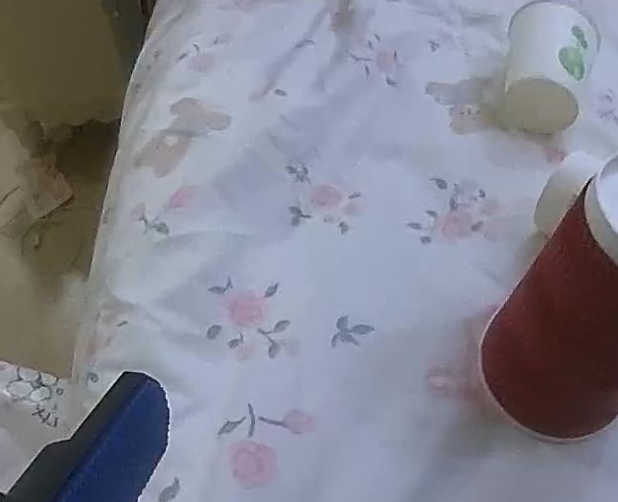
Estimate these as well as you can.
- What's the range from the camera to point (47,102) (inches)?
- 35.8 inches
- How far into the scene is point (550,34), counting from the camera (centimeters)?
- 35.0 centimeters
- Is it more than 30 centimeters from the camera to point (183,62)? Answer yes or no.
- yes
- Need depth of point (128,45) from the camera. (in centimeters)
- 56.0 centimeters
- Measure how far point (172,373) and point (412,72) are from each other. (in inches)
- 10.7 inches
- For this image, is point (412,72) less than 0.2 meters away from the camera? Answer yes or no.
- no
